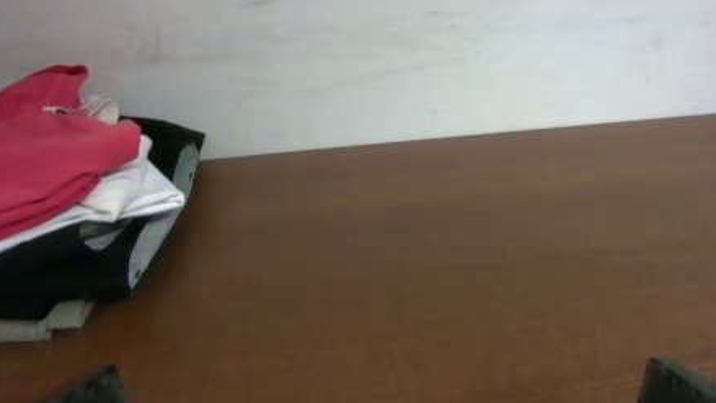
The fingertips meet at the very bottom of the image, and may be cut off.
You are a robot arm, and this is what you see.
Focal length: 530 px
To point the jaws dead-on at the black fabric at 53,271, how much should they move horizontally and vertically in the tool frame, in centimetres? left: 23 centimetres; down: 13 centimetres
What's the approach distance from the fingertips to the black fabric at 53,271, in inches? approximately 9 inches
